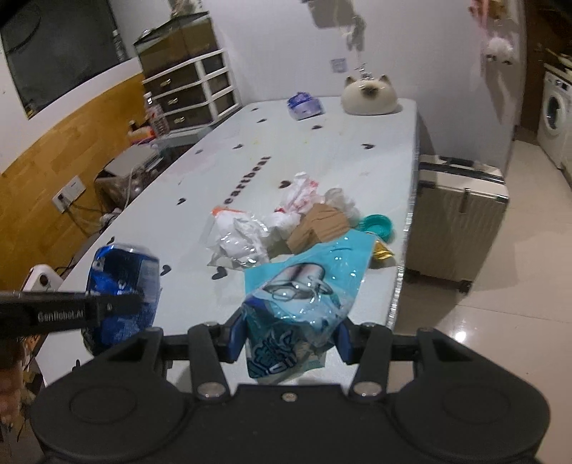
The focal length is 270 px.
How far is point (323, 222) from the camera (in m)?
0.35
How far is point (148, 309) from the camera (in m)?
0.21
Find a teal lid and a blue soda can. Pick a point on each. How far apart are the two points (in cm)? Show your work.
Teal lid: at (380, 224), depth ~ 39.0 cm
Blue soda can: at (122, 268), depth ~ 18.9 cm
Difference across the image ~ 28.1 cm
Depth difference = 39.0 - 18.9 = 20.1 cm
Straight-line distance = sqrt(difference across the image**2 + depth difference**2) = sqrt(28.1**2 + 20.1**2) = 34.5 cm
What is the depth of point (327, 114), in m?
0.76
